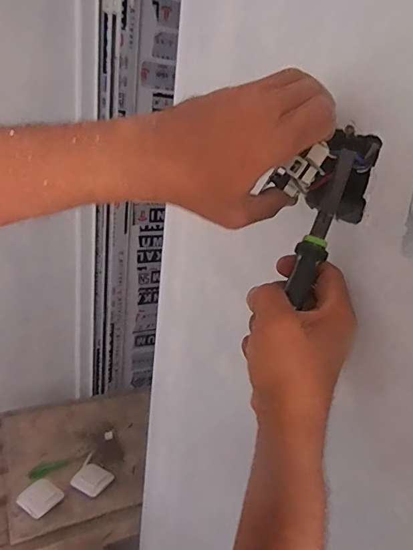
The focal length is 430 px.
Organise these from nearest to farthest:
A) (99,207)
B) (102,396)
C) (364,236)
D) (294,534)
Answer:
(294,534) < (364,236) < (99,207) < (102,396)

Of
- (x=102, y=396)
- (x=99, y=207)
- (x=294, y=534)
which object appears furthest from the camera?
(x=102, y=396)

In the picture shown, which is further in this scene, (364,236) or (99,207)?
(99,207)

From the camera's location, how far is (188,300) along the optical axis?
2.011 feet

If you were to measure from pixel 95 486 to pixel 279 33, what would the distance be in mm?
1035

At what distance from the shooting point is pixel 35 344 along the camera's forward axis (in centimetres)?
145.5

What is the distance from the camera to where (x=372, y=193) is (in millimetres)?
309

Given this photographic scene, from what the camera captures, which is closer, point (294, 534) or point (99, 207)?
point (294, 534)

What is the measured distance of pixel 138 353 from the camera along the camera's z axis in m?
1.499

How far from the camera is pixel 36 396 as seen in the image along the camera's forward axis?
1488 mm

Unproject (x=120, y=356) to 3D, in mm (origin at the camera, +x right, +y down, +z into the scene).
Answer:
(-293, 279, 1467)

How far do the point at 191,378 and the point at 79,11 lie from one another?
3.161 ft

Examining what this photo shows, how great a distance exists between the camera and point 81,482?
104.3cm

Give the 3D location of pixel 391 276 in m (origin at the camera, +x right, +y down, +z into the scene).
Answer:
(0.126, 0.001, 0.295)

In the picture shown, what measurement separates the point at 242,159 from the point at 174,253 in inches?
15.11

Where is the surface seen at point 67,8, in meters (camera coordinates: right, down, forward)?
(-0.345, -0.663, 1.070)

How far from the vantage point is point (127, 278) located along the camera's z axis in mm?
1371

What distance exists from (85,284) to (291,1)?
1144 millimetres

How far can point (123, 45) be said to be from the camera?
43.64 inches

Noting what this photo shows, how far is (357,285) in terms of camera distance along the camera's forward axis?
317 mm

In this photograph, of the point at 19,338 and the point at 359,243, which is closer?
the point at 359,243

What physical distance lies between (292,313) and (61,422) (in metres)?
1.164

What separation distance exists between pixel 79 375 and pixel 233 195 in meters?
1.311
